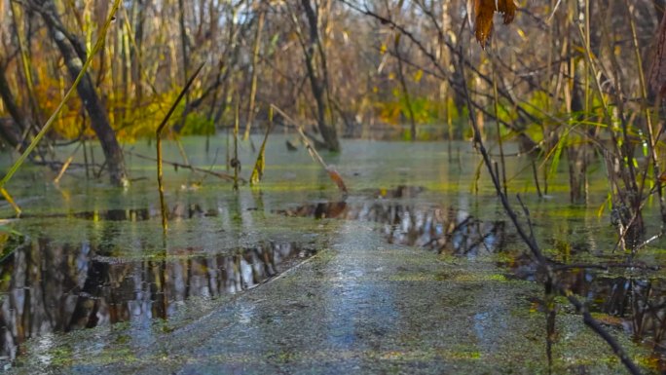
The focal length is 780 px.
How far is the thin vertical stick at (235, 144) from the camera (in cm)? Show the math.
Opposite edges: (235, 97), (237, 189)
True size ≈ 28.9 cm
Size in the image = √((237 − 235)² + (189 − 97)²) = 92 px
Distance = focal length × true size / size in the image = 780 × 28.9 / 92 = 245.0 cm
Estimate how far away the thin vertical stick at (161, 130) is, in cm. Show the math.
Opposite edges: (203, 62), (164, 232)
True size ≈ 35.9 cm
Size in the image = √((203 − 164)² + (232 − 62)²) = 174 px
Distance = focal length × true size / size in the image = 780 × 35.9 / 174 = 160.9 cm
